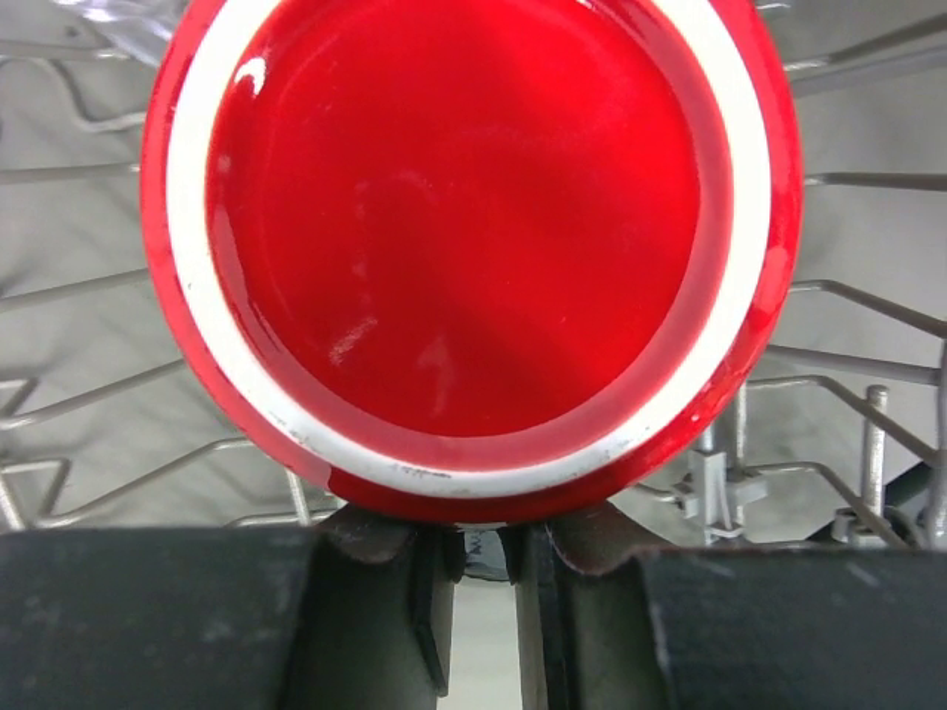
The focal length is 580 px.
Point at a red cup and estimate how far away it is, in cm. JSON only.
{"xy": [471, 243], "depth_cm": 8.8}
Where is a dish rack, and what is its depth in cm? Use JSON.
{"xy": [721, 484], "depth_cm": 17.9}
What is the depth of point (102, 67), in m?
0.154
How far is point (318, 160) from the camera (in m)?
0.087
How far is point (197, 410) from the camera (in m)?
0.186
